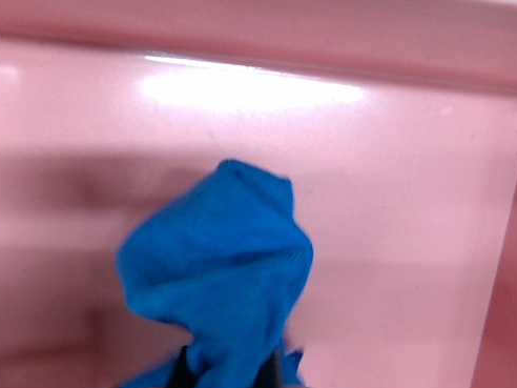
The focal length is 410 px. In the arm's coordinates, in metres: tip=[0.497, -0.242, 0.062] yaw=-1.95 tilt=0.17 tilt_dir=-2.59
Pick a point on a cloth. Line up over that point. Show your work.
Cloth: pixel (216, 266)
Spot straight below the gripper: (229, 368)
Offset right in the picture: about -0.003 m
Offset up in the picture: about 0.043 m
Picture right, in the arm's axes = (cos(yaw), sin(yaw)) = (cos(-1.95), sin(-1.95)) = (-0.370, -0.929)
Picture up, in the arm's axes = (-sin(yaw), cos(yaw)) = (0.929, -0.370)
Move = offset right * picture right + offset up * picture up = -0.003 * (-0.370, -0.929) + 0.043 * (0.929, -0.370) = (0.041, -0.013) m
New position = tip + move = (0.497, -0.242) + (0.041, -0.013) = (0.538, -0.255) m
Distance to move = sqrt(0.041^2 + (-0.013)^2) = 0.043 m
Lined up already (within 0.02 m)? 0.043 >= 0.02, so no
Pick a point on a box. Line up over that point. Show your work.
Box: pixel (417, 103)
Spot straight below the gripper: (229, 368)
Offset right in the picture: about 0.101 m
Offset up in the picture: about 0.107 m
Picture right, in the arm's axes = (cos(yaw), sin(yaw)) = (cos(-1.95), sin(-1.95)) = (-0.370, -0.929)
Picture up, in the arm's axes = (-sin(yaw), cos(yaw)) = (0.929, -0.370)
Move = offset right * picture right + offset up * picture up = 0.101 * (-0.370, -0.929) + 0.107 * (0.929, -0.370) = (0.062, -0.133) m
New position = tip + move = (0.497, -0.242) + (0.062, -0.133) = (0.559, -0.375) m
Distance to move = sqrt(0.062^2 + (-0.133)^2) = 0.147 m
Lined up already (within 0.02 m)? 0.147 >= 0.02, so no
